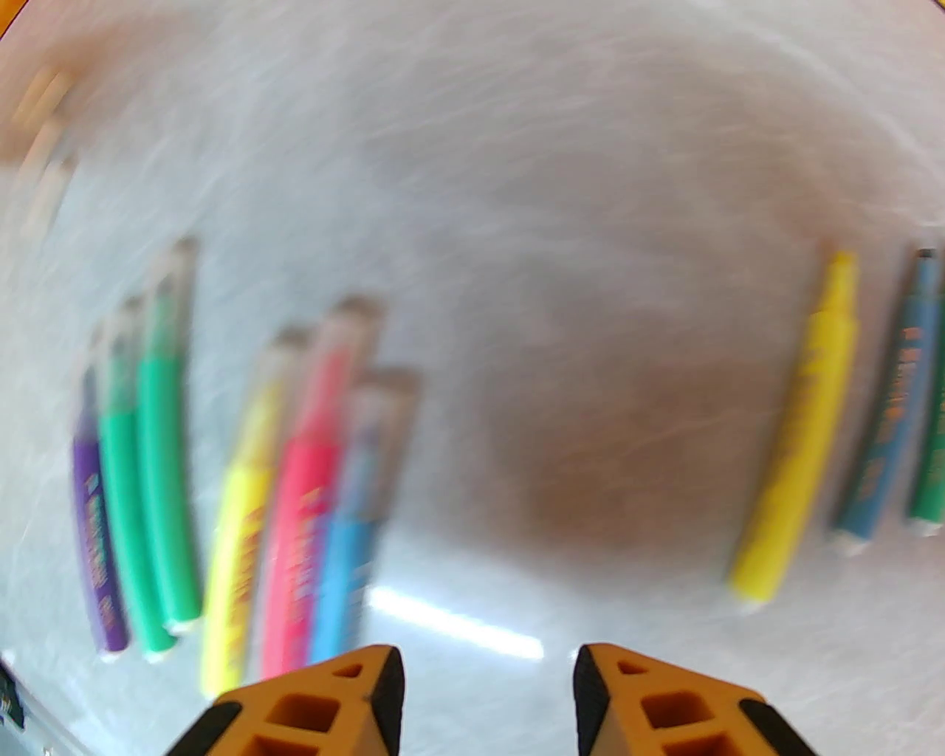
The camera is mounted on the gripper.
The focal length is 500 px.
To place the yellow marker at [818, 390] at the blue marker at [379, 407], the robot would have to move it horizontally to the left in the image.
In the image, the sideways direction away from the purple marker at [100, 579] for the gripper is right.
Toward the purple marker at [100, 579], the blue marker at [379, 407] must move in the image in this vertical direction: down.
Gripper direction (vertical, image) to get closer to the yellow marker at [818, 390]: up.
